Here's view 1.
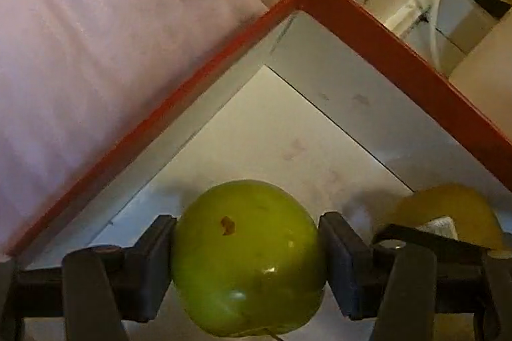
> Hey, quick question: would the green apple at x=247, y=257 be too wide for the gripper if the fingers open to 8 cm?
No
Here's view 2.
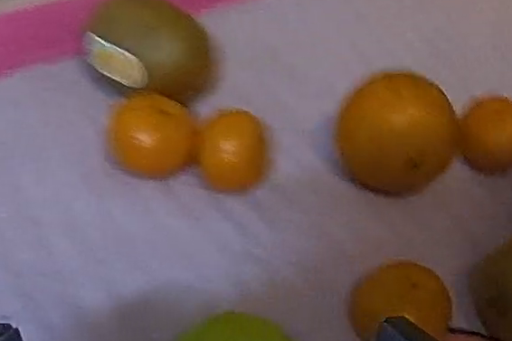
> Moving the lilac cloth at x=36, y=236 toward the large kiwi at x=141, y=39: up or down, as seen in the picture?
Up
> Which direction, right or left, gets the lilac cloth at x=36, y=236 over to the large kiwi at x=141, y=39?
Right
